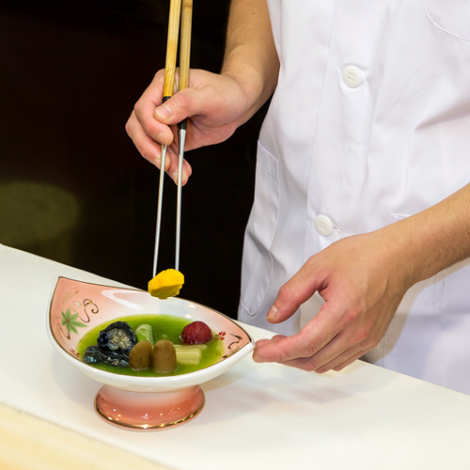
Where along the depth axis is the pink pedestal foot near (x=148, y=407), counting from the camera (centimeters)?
76.5 cm
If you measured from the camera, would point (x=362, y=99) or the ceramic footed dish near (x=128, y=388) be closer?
the ceramic footed dish near (x=128, y=388)
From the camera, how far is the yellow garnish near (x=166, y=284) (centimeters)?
80.7 cm
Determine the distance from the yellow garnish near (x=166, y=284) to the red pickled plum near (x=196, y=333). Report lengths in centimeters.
5.3 cm
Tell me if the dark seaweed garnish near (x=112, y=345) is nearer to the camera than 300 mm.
nope
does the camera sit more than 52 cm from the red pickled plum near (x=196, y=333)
yep
